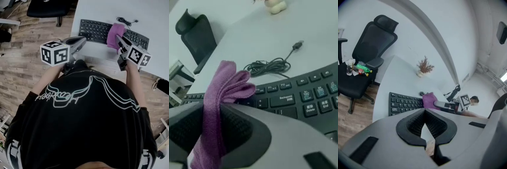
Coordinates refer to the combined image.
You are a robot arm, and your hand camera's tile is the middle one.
how far behind the spot at pixel (263, 66), depth-wise, is the spot at pixel (281, 28)?
about 4 inches
Estimate depth: the cloth at pixel (219, 114).
about 4 inches
Estimate the camera's range to the spot at pixel (182, 93).
about 71 inches
